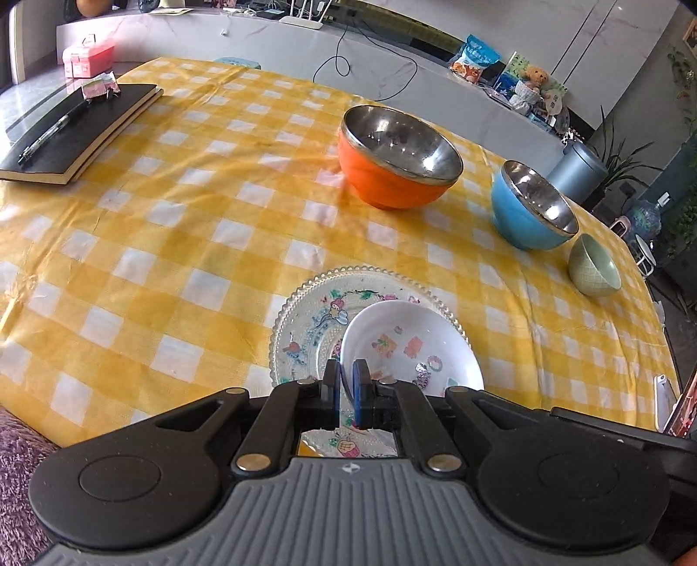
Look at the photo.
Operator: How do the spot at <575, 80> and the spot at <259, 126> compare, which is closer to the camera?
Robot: The spot at <259, 126>
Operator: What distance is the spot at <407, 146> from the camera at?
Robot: Approximately 0.310 meters
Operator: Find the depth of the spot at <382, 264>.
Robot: Approximately 0.271 meters
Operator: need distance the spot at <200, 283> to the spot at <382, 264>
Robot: Approximately 0.146 meters
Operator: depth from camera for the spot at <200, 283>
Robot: Approximately 0.209 meters
